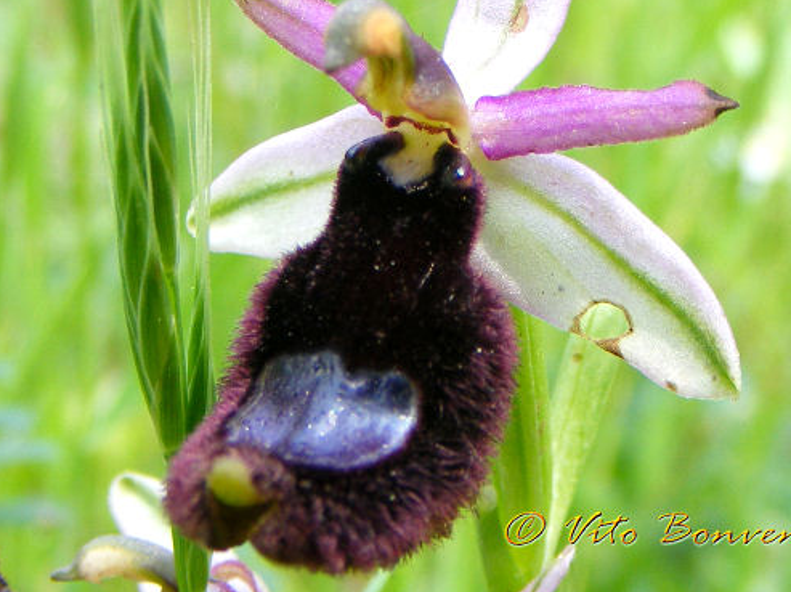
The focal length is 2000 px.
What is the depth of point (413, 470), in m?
0.079
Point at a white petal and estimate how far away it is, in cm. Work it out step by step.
Position in the image: (610, 265)
Opposite edges: (485, 172), (738, 381)
Size in the image = sqrt((738 - 485)^2 + (381 - 172)^2) = 328 px
Real size: about 1.4 cm
Distance = focal length * real size / size in the image = 2000 * 1.4 / 328 = 8.5 cm
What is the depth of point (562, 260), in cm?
8.9
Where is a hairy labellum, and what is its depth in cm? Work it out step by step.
Position in the image: (358, 381)
Opposite edges: (275, 557), (464, 156)
Size in the image = sqrt((464 - 275)^2 + (557 - 156)^2) = 443 px
Real size: about 1.8 cm
Distance = focal length * real size / size in the image = 2000 * 1.8 / 443 = 8.1 cm
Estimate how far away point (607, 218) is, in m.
0.088
